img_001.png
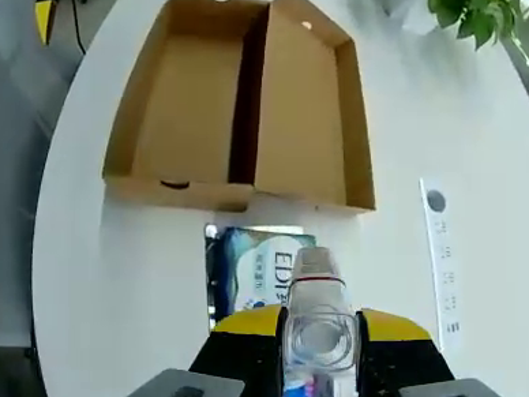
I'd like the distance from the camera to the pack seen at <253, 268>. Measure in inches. 11
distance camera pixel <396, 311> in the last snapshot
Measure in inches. 14
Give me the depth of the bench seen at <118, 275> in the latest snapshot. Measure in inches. 12
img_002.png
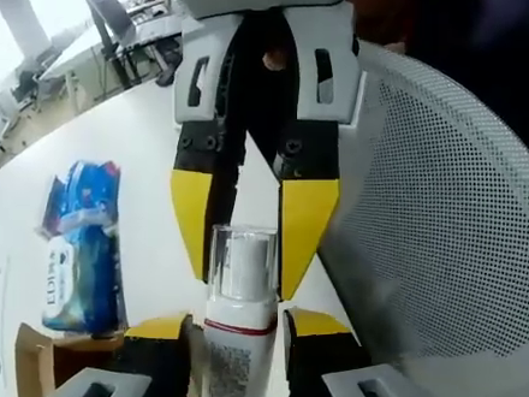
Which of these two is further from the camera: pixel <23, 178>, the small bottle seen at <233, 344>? pixel <23, 178>
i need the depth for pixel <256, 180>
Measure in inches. 14
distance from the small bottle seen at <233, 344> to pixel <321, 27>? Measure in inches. 5
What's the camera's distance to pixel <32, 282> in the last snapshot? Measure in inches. 11
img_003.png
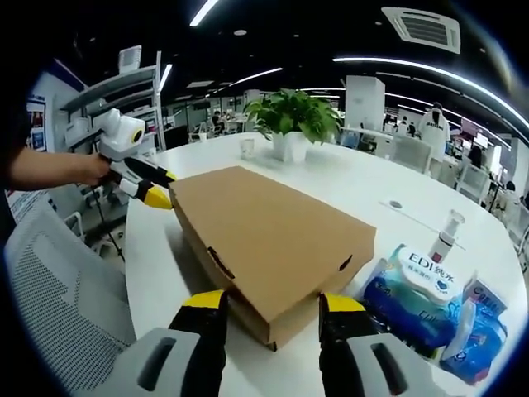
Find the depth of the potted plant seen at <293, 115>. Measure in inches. 22
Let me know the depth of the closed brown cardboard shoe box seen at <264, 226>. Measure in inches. 6
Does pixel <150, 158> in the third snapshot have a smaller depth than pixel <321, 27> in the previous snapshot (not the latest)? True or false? false
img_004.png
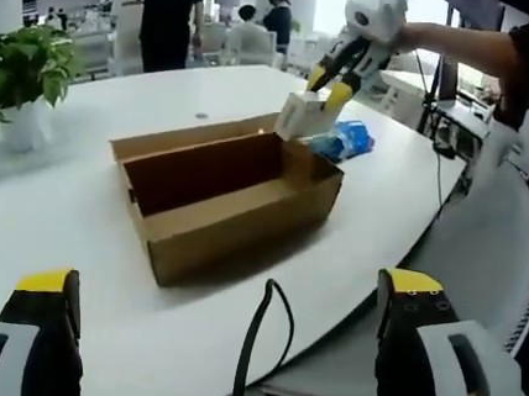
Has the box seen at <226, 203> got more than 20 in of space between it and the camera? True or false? false
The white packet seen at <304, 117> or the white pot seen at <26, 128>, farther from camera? white pot
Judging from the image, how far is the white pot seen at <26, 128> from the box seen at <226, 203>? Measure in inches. 20
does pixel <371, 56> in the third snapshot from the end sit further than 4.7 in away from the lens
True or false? true
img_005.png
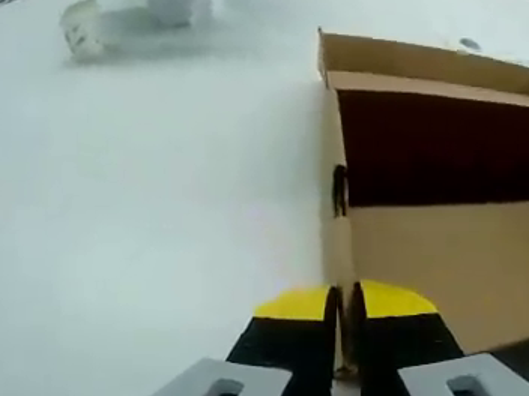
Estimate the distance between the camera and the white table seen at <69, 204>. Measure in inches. 10
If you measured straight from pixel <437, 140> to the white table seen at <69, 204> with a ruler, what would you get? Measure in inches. 12
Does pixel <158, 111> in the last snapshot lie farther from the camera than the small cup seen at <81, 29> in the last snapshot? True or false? false
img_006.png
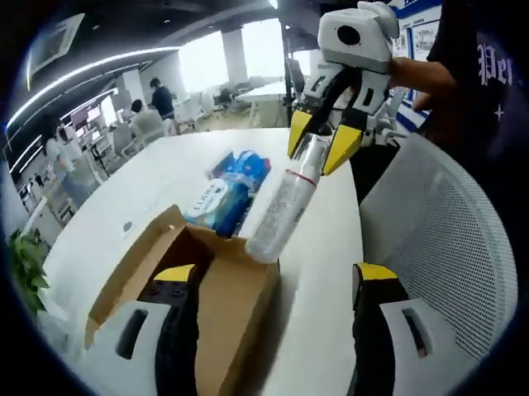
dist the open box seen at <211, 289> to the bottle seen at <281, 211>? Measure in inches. 9
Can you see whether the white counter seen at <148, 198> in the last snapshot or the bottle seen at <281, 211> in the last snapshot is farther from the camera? white counter
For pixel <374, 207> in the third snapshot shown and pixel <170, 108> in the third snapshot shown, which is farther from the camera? pixel <170, 108> in the third snapshot shown
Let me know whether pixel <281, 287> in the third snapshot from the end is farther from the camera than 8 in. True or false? true
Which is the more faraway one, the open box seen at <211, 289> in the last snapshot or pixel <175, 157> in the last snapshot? pixel <175, 157> in the last snapshot
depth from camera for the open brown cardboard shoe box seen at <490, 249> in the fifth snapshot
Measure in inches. 7
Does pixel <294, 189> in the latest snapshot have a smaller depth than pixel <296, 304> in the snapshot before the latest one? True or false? false
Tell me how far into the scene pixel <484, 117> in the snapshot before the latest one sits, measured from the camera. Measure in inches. 7
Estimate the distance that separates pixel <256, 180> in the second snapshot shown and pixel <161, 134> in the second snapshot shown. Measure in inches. 9
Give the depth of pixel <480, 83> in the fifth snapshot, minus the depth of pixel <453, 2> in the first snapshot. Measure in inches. -3
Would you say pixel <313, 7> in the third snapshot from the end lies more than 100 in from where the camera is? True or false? true
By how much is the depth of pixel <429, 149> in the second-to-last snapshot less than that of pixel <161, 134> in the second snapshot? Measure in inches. 11
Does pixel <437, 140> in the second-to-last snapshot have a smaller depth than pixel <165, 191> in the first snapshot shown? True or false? true
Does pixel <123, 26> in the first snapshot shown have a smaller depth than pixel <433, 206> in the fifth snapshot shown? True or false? false
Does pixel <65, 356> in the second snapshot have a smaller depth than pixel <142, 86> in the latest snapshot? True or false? true
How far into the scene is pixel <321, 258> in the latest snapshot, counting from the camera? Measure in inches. 11
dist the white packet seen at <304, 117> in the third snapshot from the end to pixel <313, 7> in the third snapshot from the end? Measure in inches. 244
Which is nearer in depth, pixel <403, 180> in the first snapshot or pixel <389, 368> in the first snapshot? pixel <389, 368> in the first snapshot
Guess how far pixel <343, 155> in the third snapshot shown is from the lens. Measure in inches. 33
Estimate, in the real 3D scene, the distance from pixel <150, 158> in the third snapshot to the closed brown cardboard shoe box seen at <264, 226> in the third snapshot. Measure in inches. 53
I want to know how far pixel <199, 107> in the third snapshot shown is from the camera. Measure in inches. 214
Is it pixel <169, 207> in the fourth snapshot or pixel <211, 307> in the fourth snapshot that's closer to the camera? pixel <211, 307> in the fourth snapshot
